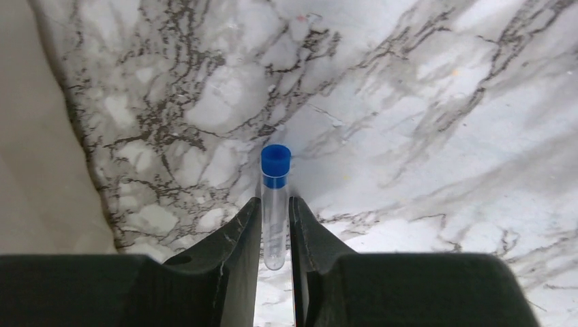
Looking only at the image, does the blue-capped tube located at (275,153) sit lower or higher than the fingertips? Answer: Higher.
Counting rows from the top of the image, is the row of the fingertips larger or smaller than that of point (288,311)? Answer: Smaller.
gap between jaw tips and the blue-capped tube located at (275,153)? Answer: 3.5 cm.
